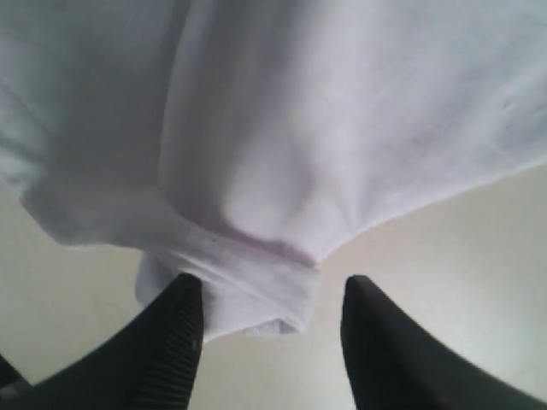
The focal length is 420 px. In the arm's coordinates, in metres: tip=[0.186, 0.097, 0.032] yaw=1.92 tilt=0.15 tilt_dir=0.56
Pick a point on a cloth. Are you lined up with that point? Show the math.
Cloth: at (225, 138)
Spot straight below the gripper: (273, 248)
Offset right in the image ≈ -0.017 m
Offset up in the image ≈ 0.039 m
Image right, in the arm's axes = (cos(yaw), sin(yaw)) = (cos(1.92), sin(1.92)) = (-0.342, 0.940)
Image up, in the arm's axes = (-sin(yaw), cos(yaw)) = (-0.940, -0.342)
Move = offset right · image right + offset up · image up = -0.017 · (-0.342, 0.940) + 0.039 · (-0.940, -0.342) = (-0.031, -0.029) m
Goal = tip + move = (0.186, 0.097) + (-0.031, -0.029) = (0.155, 0.068) m
Distance to move = √((-0.031)² + (-0.029)²) = 0.042 m
Lined up (within 0.02 m)? 0.042 ≥ 0.02, so no
